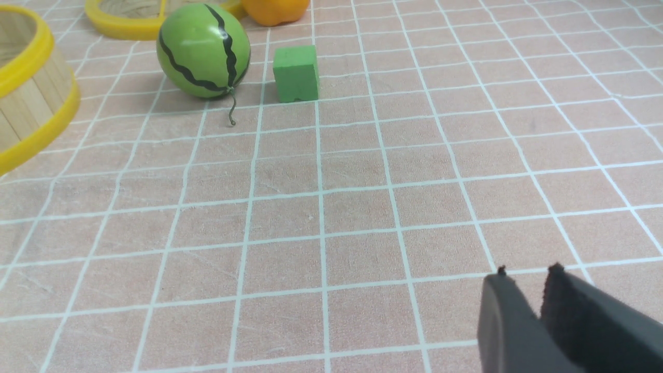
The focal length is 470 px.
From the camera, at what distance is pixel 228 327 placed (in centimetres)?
24.9

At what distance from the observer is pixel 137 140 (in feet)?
1.248

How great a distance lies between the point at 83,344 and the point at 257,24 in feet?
1.289

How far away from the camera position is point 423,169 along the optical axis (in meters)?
0.331

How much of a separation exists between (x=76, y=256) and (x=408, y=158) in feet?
0.749

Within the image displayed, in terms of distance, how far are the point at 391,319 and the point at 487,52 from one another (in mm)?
306

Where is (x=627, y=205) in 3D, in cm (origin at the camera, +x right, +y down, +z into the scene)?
(17.7, 0.7, 29.3)

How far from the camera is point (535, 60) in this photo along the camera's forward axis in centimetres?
43.1

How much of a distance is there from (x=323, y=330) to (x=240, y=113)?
0.739 ft

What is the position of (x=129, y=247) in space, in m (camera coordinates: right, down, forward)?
(-0.133, 0.033, 0.297)

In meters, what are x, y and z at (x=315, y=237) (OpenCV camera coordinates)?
(-0.016, 0.026, 0.292)

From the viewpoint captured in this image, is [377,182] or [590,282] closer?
[590,282]

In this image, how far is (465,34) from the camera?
18.82 inches

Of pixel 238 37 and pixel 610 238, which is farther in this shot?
pixel 238 37

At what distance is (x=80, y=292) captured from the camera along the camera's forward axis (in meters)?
0.273

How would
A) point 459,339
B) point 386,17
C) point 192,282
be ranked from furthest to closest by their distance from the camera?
1. point 386,17
2. point 192,282
3. point 459,339

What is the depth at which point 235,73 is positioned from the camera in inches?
15.59

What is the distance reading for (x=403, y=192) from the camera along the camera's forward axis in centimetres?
31.6

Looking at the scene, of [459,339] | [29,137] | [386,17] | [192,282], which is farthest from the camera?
[386,17]

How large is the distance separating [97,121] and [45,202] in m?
0.099

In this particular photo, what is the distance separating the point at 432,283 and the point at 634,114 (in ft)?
0.752

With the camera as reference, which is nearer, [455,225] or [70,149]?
[455,225]

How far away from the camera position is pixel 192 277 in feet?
0.904
